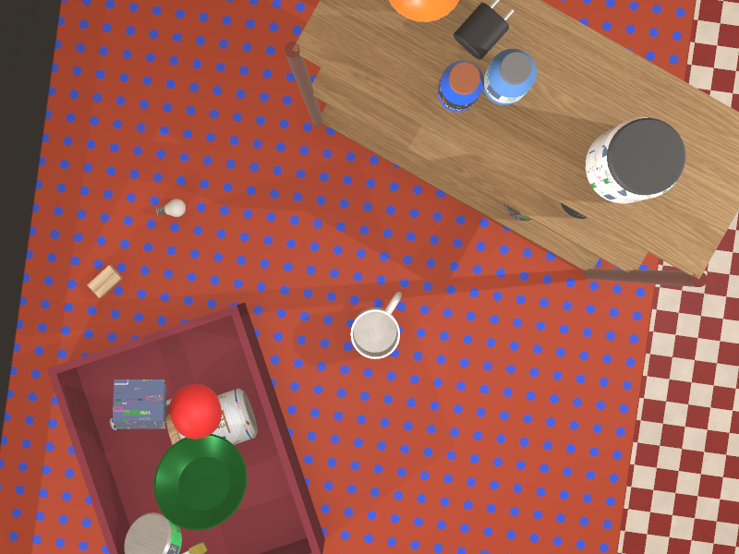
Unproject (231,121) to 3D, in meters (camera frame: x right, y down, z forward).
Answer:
(-0.220, -0.248, 1.882)

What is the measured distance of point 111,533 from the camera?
177.2 cm

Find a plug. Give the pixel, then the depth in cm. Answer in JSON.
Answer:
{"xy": [482, 30], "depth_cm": 122.7}

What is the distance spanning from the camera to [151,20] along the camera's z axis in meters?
1.880

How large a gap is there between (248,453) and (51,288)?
0.411m

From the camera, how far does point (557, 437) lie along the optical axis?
188.8cm

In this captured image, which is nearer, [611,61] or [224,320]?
[611,61]

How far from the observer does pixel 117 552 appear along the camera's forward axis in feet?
5.813

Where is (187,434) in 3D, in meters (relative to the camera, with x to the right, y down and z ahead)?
(-0.268, 0.233, 1.744)

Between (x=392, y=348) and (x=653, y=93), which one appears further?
(x=392, y=348)

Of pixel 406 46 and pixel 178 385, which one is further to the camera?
pixel 178 385

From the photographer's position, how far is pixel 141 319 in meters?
1.885

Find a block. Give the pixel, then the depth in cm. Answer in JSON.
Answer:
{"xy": [104, 281], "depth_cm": 186.8}

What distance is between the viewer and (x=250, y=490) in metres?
1.886

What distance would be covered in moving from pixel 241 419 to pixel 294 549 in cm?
22.2

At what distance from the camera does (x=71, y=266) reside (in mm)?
1884

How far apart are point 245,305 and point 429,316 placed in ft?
0.962

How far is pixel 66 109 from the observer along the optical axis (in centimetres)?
188.2

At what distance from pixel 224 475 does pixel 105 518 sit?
0.187 meters
